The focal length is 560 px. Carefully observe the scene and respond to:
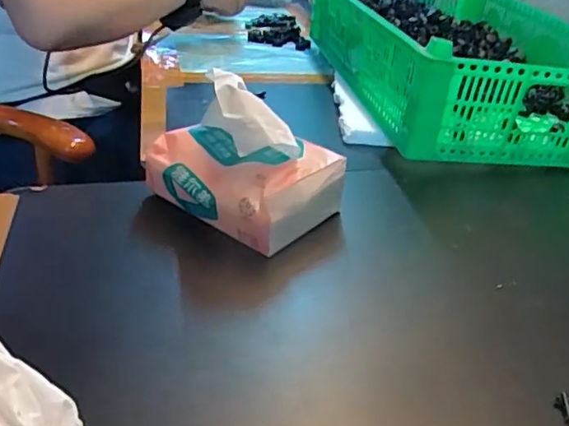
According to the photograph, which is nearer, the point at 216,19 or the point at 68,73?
the point at 68,73

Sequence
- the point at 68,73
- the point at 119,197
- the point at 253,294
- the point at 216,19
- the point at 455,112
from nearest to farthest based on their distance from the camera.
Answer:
1. the point at 253,294
2. the point at 119,197
3. the point at 455,112
4. the point at 68,73
5. the point at 216,19

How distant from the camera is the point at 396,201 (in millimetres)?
495

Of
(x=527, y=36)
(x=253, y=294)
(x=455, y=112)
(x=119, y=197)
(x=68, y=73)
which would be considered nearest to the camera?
(x=253, y=294)

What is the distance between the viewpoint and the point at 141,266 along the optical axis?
39.3 cm

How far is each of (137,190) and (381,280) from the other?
0.728 feet

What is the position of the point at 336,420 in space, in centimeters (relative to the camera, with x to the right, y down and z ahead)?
(2.7, 10.9, 29.7)

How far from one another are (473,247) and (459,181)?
0.116 meters

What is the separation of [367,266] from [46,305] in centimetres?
21.5

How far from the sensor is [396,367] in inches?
13.01

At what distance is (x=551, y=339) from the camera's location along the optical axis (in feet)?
1.156

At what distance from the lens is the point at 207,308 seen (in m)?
0.365

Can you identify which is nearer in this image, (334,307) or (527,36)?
(334,307)

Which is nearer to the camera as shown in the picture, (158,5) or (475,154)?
(475,154)

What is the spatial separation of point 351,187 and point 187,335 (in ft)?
0.768

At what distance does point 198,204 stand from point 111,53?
623 mm

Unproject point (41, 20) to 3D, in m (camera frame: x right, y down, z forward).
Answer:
(-0.310, -0.247, 0.728)

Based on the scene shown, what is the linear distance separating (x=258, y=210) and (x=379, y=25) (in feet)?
1.032

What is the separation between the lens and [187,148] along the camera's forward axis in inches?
17.67

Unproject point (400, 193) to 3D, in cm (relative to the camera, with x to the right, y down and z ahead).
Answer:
(10.6, -1.8, 51.1)

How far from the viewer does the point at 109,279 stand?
1.244 feet

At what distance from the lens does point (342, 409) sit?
30.4 centimetres

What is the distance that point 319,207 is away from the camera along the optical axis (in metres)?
0.438
